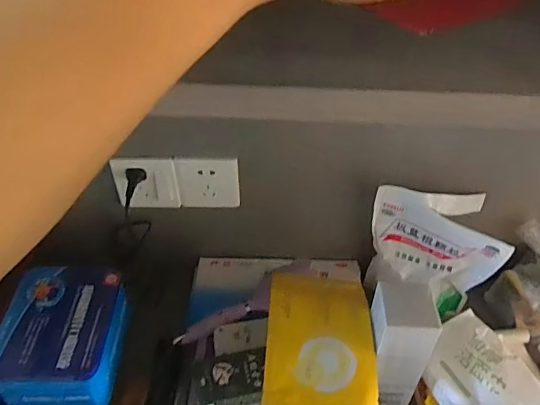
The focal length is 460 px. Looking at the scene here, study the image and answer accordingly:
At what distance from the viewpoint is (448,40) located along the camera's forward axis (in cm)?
25.9

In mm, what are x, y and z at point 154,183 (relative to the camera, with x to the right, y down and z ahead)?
(-169, -29, 680)

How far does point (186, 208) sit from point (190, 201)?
0.02m

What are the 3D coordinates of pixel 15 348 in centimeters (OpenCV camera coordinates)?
(-29.0, 16.6, 54.2)

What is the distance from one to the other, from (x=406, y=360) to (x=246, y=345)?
0.687 feet

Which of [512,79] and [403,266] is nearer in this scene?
[512,79]

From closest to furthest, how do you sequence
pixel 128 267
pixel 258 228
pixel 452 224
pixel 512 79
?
pixel 512 79, pixel 452 224, pixel 128 267, pixel 258 228

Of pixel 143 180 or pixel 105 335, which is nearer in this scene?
pixel 105 335

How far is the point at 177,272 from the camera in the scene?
0.74 m

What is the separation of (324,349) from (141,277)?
31.9 cm

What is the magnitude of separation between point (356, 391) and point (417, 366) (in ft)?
0.38

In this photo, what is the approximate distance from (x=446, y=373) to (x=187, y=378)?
34.6 cm

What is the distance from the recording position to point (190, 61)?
15.3cm

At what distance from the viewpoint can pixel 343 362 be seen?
0.50 m

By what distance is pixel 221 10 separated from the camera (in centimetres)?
14.1

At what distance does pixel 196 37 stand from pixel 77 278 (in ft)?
1.76

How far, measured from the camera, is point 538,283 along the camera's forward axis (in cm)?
69.7

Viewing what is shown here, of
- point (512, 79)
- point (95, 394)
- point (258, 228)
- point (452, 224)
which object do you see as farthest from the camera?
point (258, 228)

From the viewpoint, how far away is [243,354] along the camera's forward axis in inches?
23.62

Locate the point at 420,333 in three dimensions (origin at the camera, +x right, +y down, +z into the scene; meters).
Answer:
(0.184, 0.160, 0.559)

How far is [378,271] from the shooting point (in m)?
0.73

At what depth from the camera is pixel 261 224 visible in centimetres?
77.5
